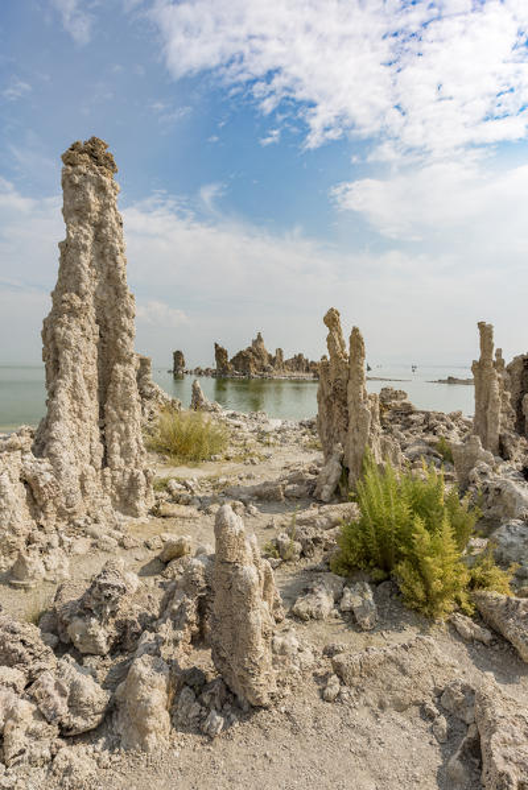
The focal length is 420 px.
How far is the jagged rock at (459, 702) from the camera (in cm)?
274.6
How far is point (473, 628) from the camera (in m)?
3.49
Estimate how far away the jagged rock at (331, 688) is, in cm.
281.6
